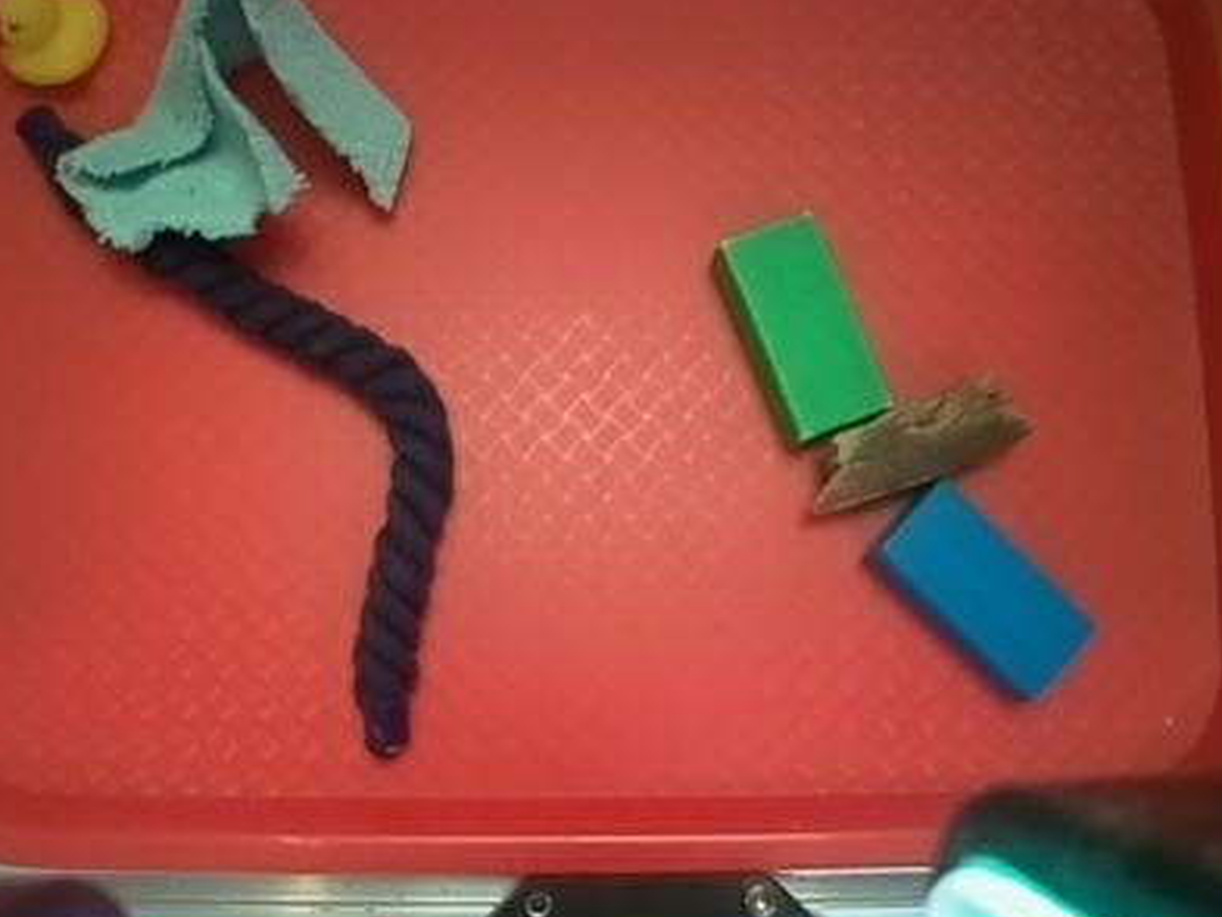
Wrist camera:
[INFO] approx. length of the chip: 5.7cm
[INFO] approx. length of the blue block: 6.3cm
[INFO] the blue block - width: 3.2cm
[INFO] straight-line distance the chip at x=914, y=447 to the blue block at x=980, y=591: 4.4cm
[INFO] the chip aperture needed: 2.4cm
